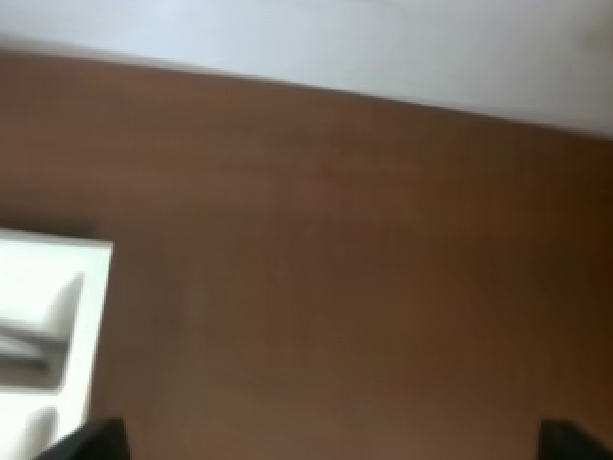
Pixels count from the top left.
The point at column 161, row 304 is at a depth of 20.5 inches.
In the real scene, the point at column 304, row 34 and the point at column 78, row 276 are separated by 11.7 inches, point to point.
From the lens, the point at column 304, row 34 is about 22.6 inches away.
Checking the point at column 544, row 270 against the point at column 78, row 276, the one with less depth is the point at column 78, row 276.
The z-distance from the camera to the point at column 600, row 117 is 26.3 inches.
Seen from the camera, the point at column 583, row 255 lies at a depth of 24.5 inches.
In camera coordinates, the point at column 87, row 385 has a depth of 17.4 inches.
The segment joining the point at column 87, row 385 and the point at column 161, row 304 has a length of 3.9 inches.
